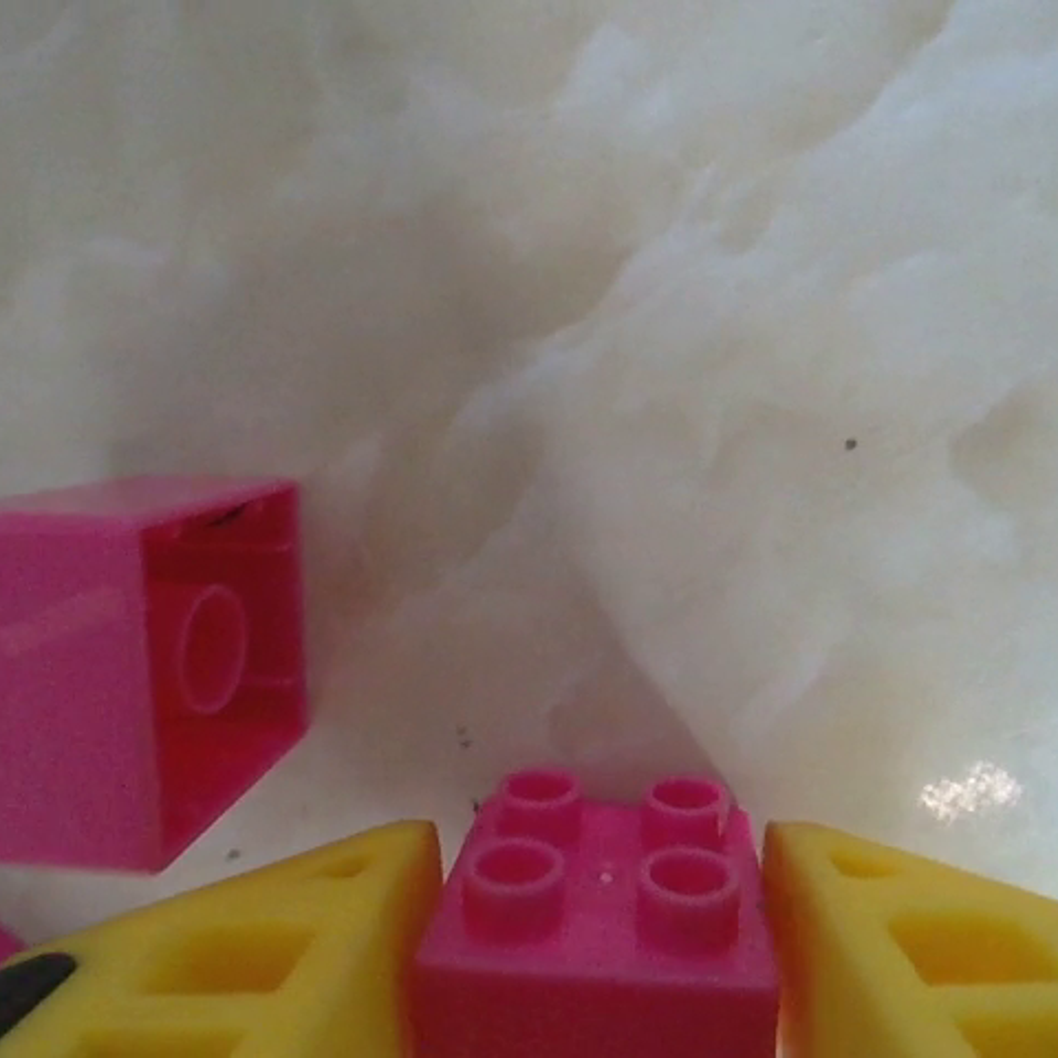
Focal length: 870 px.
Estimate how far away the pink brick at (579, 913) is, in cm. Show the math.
Actual span ~ 3.1 cm
Edges: (435, 913), (763, 913)
Apparent span = 763 - 435 = 328 px
Depth = focal length * actual span / apparent span = 870 * 3.1 / 328 = 8.2 cm
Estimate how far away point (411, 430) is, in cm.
9.8
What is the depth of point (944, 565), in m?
0.10
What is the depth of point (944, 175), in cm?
8.9
